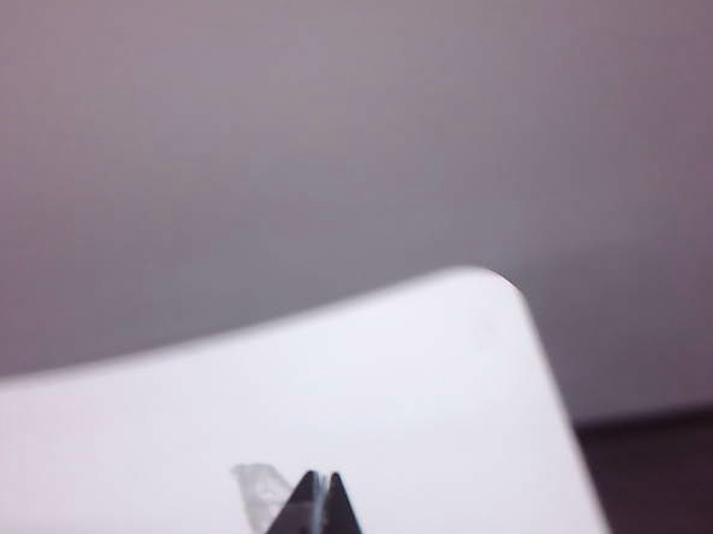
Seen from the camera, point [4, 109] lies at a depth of 28 in.
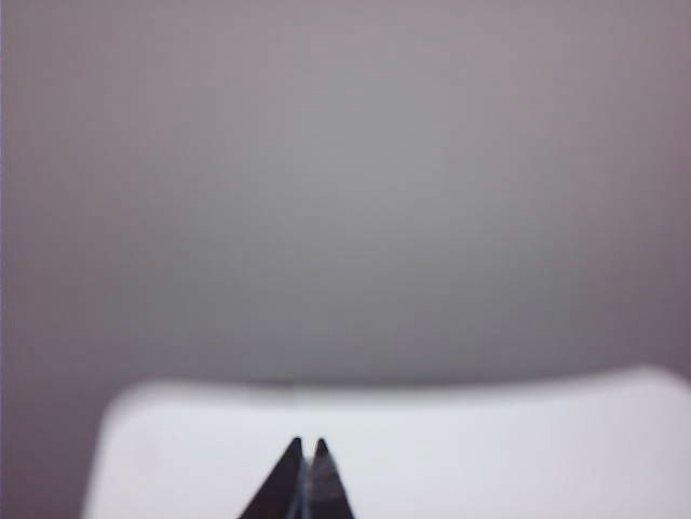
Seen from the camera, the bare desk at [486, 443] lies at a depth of 20 in.
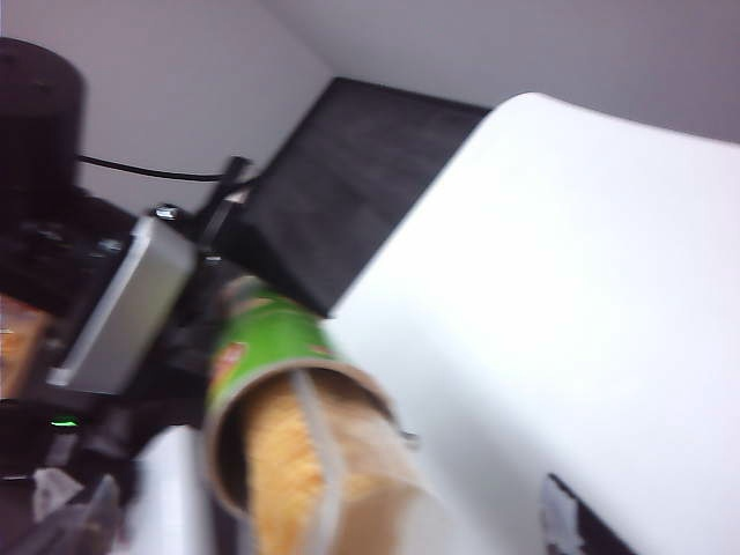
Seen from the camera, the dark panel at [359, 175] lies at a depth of 93 in.
